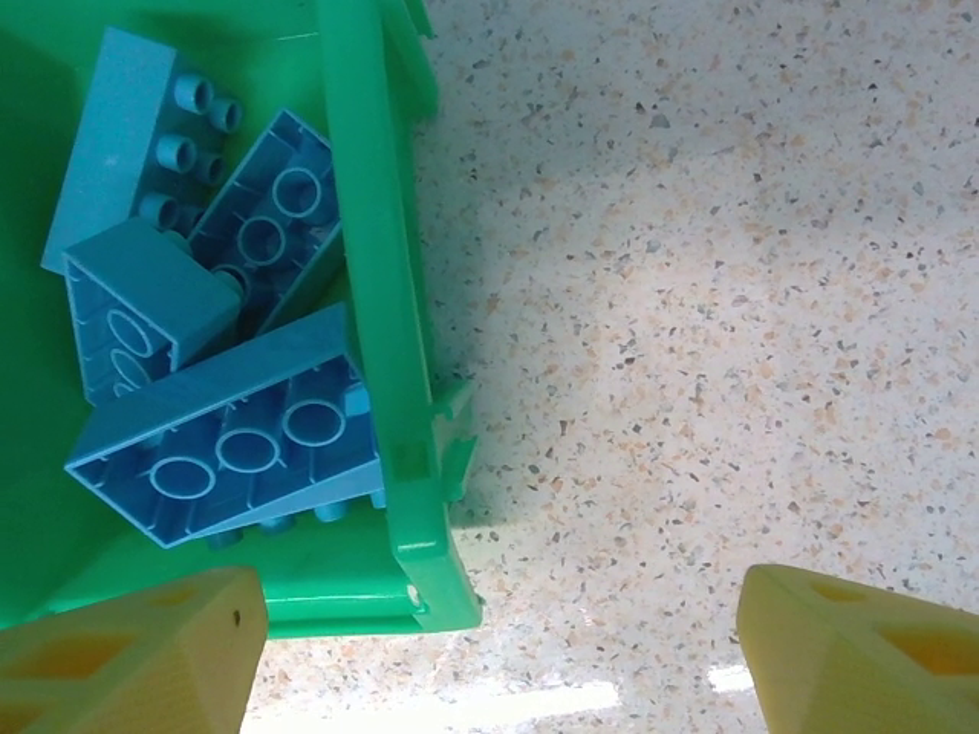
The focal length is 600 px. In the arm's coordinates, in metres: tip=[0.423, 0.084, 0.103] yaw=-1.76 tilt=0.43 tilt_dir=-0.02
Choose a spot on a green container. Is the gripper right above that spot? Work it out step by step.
Green container: pixel (375, 276)
Where the gripper would land: (521, 475)
Gap right in the image ≈ -0.022 m
Gap up in the image ≈ 0.051 m
Image right, in the arm's axes = (cos(yaw), sin(yaw)) = (cos(-1.76), sin(-1.76)) = (-0.188, -0.982)
Image up, in the arm's axes = (-sin(yaw), cos(yaw)) = (0.982, -0.188)
Move = gap right × image right + gap up × image up = -0.022 × (-0.188, -0.982) + 0.051 × (0.982, -0.188) = (0.054, 0.012) m
Target = tip + move = (0.423, 0.084) + (0.054, 0.012) = (0.477, 0.096) m
Length of the move = √(0.054² + 0.012²) = 0.055 m
Lined up (within 0.02 m)? 0.055 ≥ 0.02, so no
